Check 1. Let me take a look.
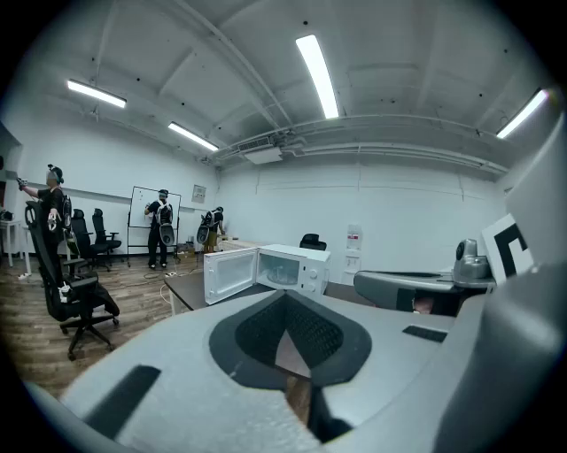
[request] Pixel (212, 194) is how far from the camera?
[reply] 436 centimeters.
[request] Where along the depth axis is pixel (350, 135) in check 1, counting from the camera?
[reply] 232 centimeters.
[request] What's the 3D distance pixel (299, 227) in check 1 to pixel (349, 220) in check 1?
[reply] 110 centimeters.
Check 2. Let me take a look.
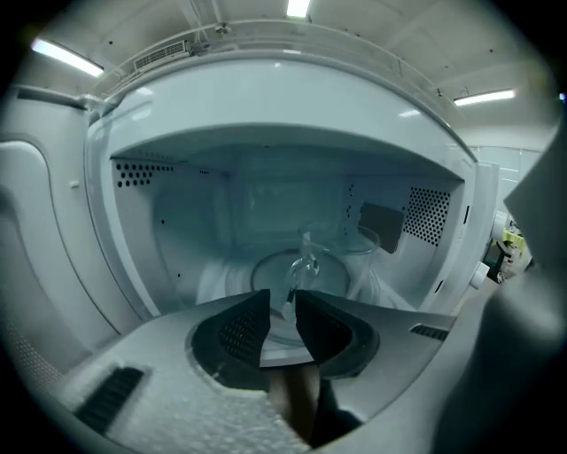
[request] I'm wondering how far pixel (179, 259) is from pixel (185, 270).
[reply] 2 centimeters.
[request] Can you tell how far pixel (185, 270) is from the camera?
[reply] 14 centimeters.
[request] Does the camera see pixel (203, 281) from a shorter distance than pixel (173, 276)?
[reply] No.
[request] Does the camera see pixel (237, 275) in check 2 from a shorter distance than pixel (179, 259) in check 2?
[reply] No.
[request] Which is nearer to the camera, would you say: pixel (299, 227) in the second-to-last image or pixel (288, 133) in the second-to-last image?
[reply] Pixel (288, 133) in the second-to-last image.
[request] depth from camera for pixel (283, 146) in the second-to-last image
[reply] 278 centimeters.
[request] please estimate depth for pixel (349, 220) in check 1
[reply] 258 centimeters.
